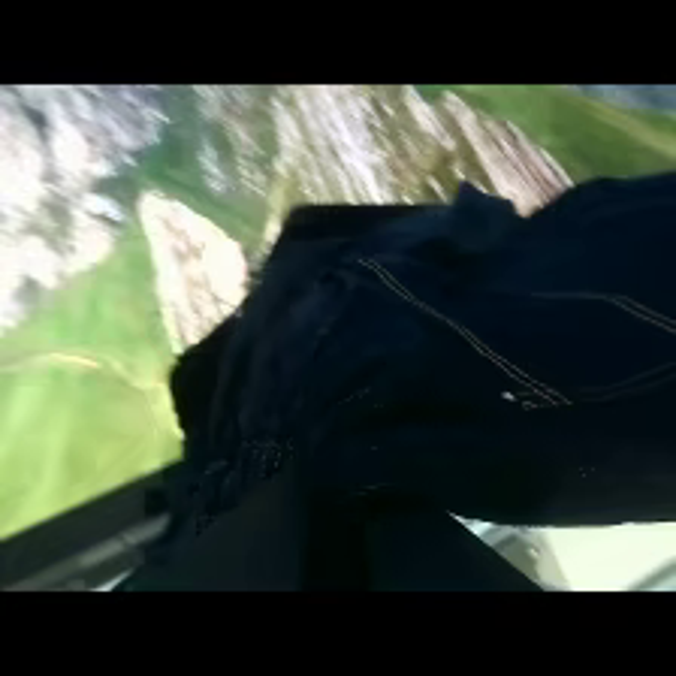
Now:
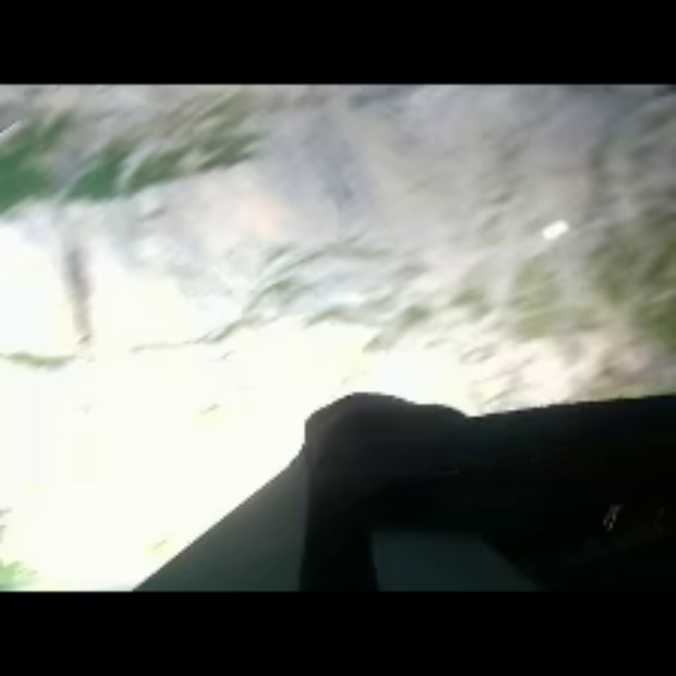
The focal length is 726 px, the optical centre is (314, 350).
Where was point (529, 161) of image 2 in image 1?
out of view
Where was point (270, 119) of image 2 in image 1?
out of view
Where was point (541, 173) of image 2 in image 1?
out of view
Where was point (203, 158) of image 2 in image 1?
out of view
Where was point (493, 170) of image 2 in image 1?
out of view
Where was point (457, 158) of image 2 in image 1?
out of view
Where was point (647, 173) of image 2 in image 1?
out of view
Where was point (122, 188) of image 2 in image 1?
out of view
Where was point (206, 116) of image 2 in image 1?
out of view
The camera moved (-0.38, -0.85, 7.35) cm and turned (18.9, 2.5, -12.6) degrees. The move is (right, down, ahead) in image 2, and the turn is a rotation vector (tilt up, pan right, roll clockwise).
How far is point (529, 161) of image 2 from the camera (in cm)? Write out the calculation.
Same point in image 1: out of view, so can't triangulate
Estimated depth ≈ 78.2 cm
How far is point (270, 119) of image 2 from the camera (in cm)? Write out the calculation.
Same point in image 1: out of view, so can't triangulate
Estimated depth ≈ 74.5 cm
